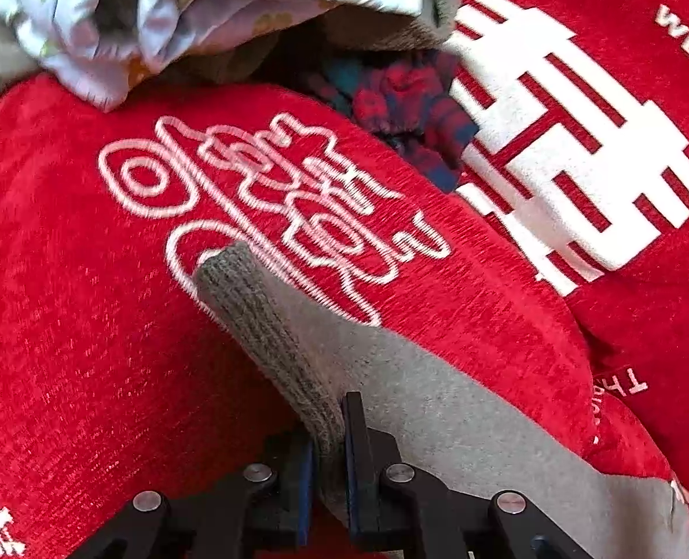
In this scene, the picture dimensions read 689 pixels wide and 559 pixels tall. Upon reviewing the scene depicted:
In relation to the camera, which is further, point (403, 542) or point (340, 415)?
point (340, 415)

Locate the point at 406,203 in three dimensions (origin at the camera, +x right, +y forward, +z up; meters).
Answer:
(0.044, 0.248, 0.054)

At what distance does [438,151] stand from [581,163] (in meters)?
0.163

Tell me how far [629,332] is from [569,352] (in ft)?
0.386

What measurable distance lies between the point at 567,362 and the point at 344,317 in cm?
22.1

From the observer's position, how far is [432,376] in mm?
154

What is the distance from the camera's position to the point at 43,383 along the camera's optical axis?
9.3 cm

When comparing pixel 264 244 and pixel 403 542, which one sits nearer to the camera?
pixel 403 542

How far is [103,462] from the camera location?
90 mm

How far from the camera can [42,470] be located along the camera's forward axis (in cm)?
7.6

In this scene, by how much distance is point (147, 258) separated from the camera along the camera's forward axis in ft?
0.465

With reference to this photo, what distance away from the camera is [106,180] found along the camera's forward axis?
15.7 centimetres

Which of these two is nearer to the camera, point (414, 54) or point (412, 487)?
point (412, 487)

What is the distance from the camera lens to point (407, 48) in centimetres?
28.7

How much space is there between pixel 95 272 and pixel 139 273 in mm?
21

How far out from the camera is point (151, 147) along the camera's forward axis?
18.4cm

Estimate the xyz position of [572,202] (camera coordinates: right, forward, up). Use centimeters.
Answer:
(24.1, 31.8, 8.6)

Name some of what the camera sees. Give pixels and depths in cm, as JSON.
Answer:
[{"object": "ribbed cuff", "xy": [263, 326], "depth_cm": 8.7}, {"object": "red sofa cover", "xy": [54, 332], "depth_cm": 10.5}]
